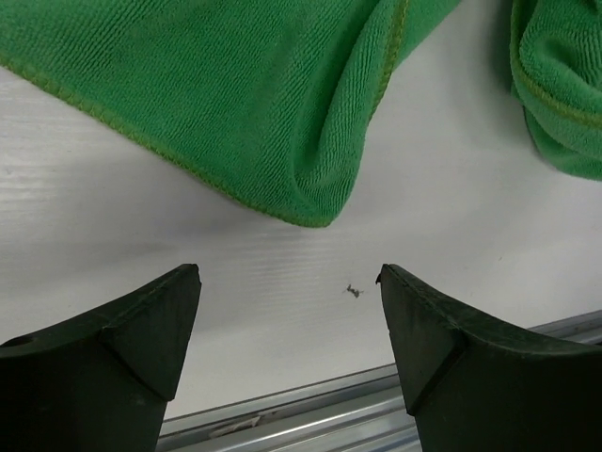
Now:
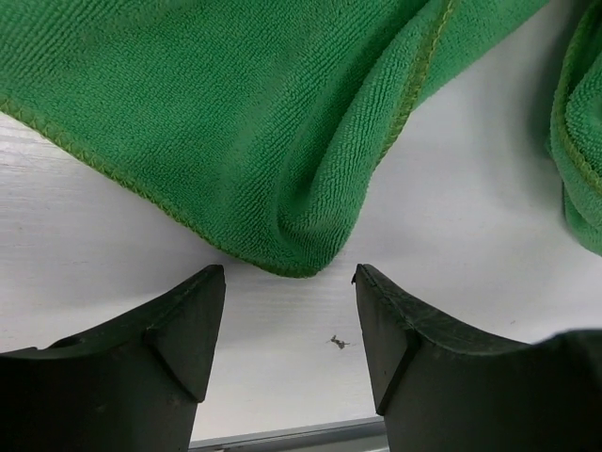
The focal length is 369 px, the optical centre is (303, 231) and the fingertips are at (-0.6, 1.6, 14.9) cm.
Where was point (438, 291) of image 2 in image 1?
[433, 234]
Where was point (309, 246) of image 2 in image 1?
[322, 198]
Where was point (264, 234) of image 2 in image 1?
[287, 187]
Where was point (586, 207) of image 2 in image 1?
[557, 131]
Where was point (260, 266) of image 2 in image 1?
[283, 218]
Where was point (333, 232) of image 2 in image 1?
[341, 183]
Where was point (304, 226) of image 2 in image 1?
[316, 179]
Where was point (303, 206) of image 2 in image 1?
[314, 161]
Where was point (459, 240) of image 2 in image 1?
[444, 183]
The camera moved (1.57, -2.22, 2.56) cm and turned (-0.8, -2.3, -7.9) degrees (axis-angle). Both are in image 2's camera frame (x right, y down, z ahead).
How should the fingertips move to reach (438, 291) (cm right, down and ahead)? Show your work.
Match in image 1: (433, 234)
Lens distortion: small
With the camera's turn undone = (433, 234) rotated by (0.8, 2.3, 7.9) degrees = (448, 248)
Parallax in y = 248 - 291 = -43 px
Pixels from centre = 248 - 231 = 17 px
Depth = (focal length × move down - pixels from centre × move ahead) / parallax = (369 × (-2.22) - 17 × 2.56) / (-43) = (-819.18 - 43.52) / (-43) = -862.7 / (-43) = 20.1 cm
Right of the camera = (x - centre x) × depth / focal length = (438 - 303) × 20.1 / 369 = 7.4 cm
Down from the camera = (y - centre y) × depth / focal length = (291 - 231) × 20.1 / 369 = 3.3 cm
Offset = (right, down, depth) - fingertips = (7.4, 3.3, 20.1) - (-0.6, 1.6, 14.9) = (8.0, 1.7, 5.2) cm
Between the fingers? no
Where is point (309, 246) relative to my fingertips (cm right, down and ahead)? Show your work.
Match in image 1: (322, 198)
Lens distortion: small
With the camera's turn undone = (322, 198) rotated by (0.8, 2.3, 7.9) degrees = (342, 197)
Parallax in y = 197 - 246 = -49 px
Pixels from centre = 197 - 231 = -34 px
Depth = (focal length × move down - pixels from centre × move ahead) / parallax = (369 × (-2.22) - (-34) × 2.56) / (-49) = (-819.18 - (-87.04)) / (-49) = -732.14 / (-49) = 14.9 cm
Right of the camera = (x - centre x) × depth / focal length = (309 - 303) × 14.9 / 369 = 0.2 cm
Down from the camera = (y - centre y) × depth / focal length = (246 - 231) × 14.9 / 369 = 0.6 cm
Offset = (right, down, depth) - fingertips = (0.2, 0.6, 14.9) - (-0.6, 1.6, 14.9) = (0.8, -1.0, 0.0) cm
Between the fingers? maybe
